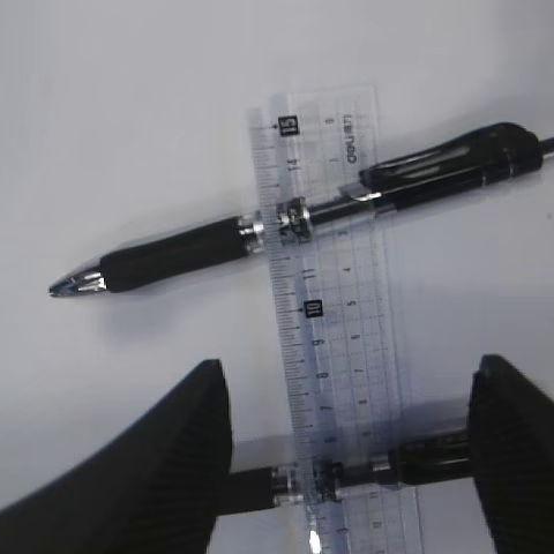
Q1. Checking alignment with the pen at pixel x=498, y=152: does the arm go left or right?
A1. right

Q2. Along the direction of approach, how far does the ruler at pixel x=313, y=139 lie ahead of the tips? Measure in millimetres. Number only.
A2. 58

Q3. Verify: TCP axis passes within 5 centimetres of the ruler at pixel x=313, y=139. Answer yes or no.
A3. Yes

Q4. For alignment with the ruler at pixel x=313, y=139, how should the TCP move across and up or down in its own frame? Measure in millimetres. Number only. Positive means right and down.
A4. (-8, -37)

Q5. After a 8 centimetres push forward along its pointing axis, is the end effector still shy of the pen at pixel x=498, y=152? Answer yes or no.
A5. No

